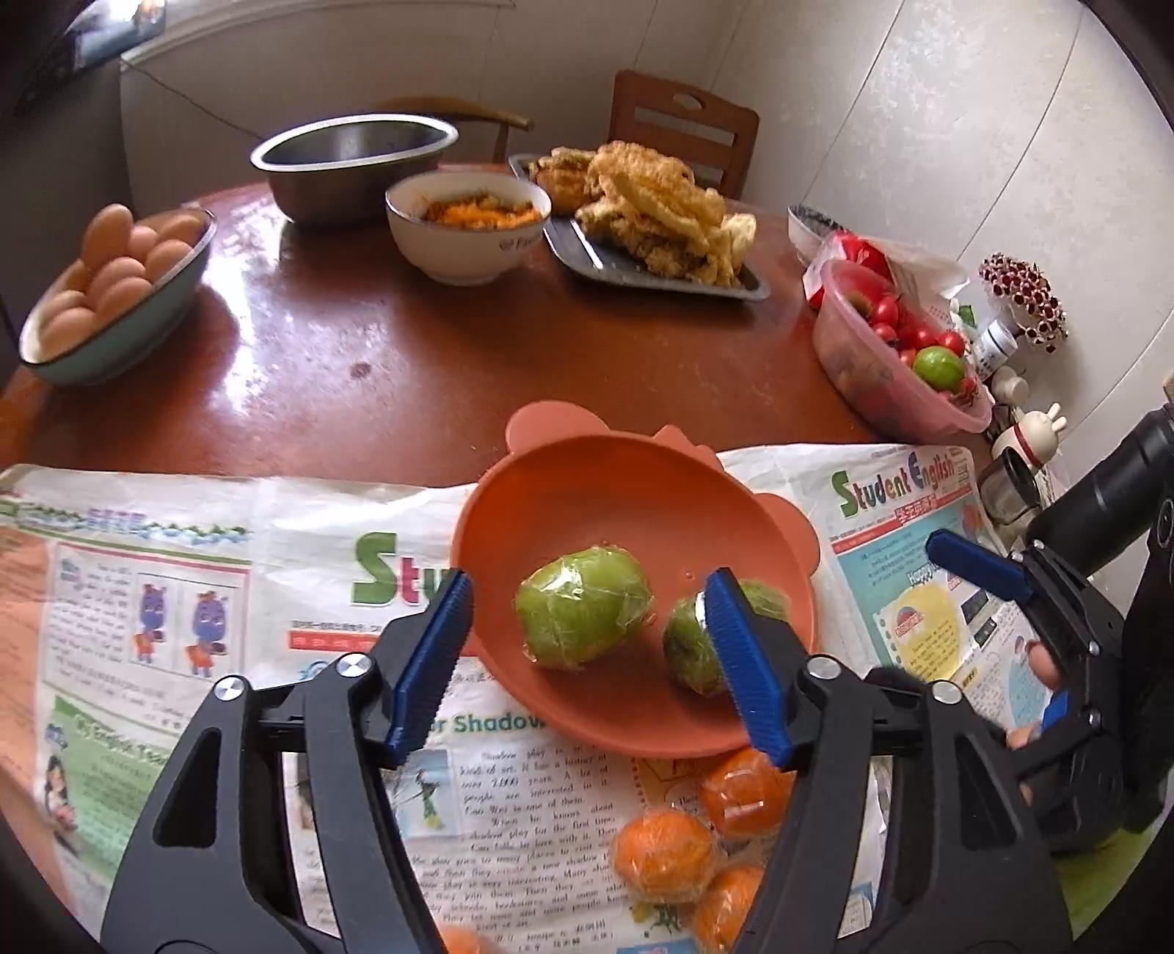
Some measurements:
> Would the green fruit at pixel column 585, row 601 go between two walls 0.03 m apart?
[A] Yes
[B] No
[B]
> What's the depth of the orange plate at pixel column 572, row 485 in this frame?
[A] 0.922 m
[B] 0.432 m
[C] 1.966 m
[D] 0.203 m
[D]
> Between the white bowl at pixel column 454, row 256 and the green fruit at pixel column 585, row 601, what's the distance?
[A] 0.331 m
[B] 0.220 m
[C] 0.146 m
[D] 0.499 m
[B]
